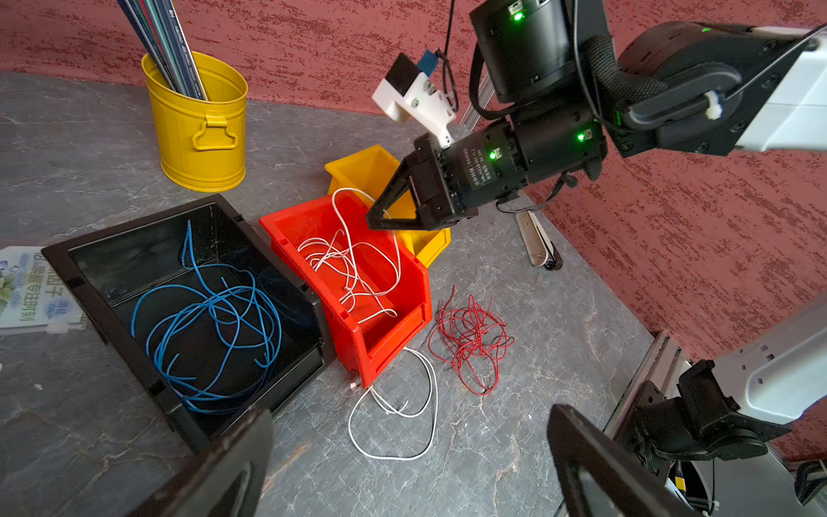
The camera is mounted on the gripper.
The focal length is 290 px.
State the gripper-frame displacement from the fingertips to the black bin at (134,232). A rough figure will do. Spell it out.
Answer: left nine inches, then up zero inches, then forward six inches
